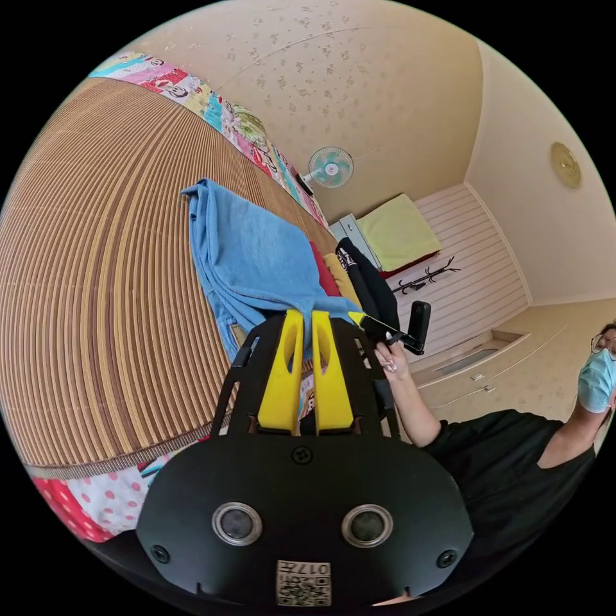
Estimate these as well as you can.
* **greater camera distance (the spot at (210, 164), the spot at (411, 170)):** the spot at (411, 170)
* **lens-to-spot at (296, 187) distance:** 1.1 m
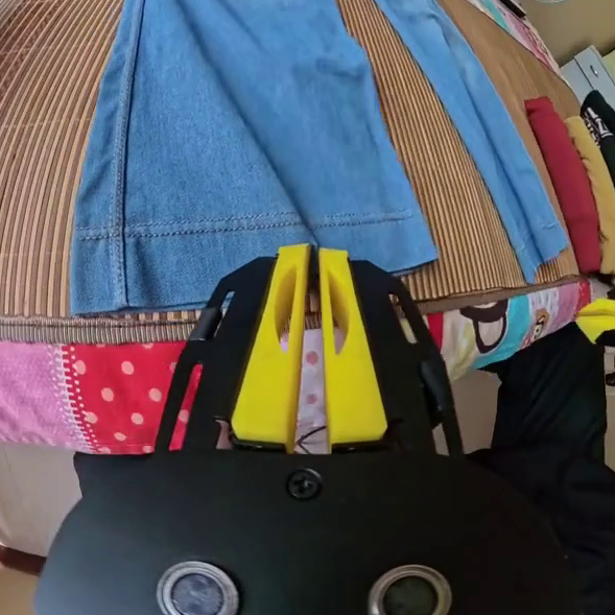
* **greater camera distance (the spot at (268, 229), the spot at (459, 233)):** the spot at (459, 233)
* **lens-to-spot at (409, 175) distance:** 0.3 m
